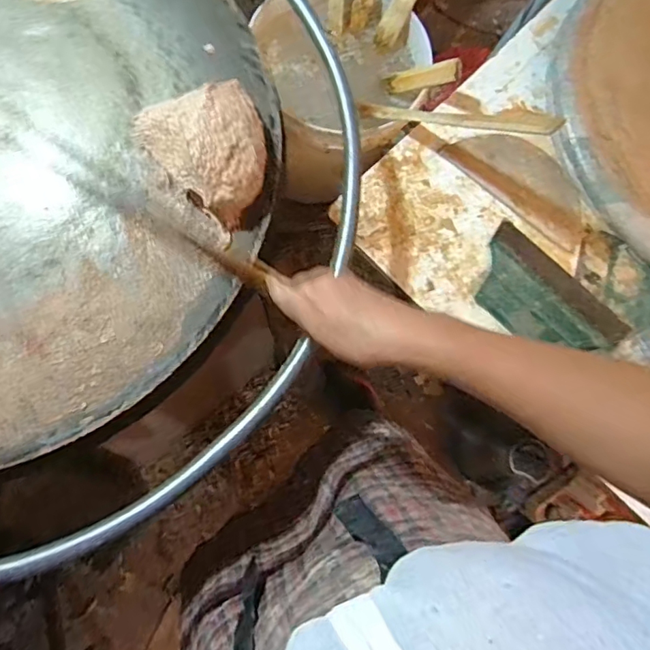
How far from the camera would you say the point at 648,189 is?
783 millimetres

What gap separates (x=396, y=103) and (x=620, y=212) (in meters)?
0.34

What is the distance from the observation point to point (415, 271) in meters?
0.74

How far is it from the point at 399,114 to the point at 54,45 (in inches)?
18.16

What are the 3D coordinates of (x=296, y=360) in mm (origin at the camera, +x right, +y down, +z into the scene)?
(-31, 28, 538)

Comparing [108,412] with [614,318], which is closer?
[108,412]

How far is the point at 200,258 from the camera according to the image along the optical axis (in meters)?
0.51

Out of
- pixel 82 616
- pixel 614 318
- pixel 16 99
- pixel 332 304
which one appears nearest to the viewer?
pixel 332 304

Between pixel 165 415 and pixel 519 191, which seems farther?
pixel 165 415

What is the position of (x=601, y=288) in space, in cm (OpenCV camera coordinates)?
(36.1, -6.1, 78.0)

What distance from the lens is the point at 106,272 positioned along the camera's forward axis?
19.42 inches

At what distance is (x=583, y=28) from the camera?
799mm

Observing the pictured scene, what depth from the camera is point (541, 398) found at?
39.8 centimetres

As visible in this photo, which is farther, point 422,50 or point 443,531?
point 422,50

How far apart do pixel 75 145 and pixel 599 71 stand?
2.357 feet

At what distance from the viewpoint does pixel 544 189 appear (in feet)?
2.60

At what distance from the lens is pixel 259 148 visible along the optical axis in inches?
19.83

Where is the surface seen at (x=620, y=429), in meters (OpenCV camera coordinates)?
(0.178, 0.057, 0.380)

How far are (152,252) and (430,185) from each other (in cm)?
43.1

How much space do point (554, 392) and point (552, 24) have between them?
2.334 ft

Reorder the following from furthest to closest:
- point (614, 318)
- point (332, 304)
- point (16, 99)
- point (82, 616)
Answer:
point (82, 616) → point (614, 318) → point (16, 99) → point (332, 304)

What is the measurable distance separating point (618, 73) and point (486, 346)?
579 mm

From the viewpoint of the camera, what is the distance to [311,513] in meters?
0.78
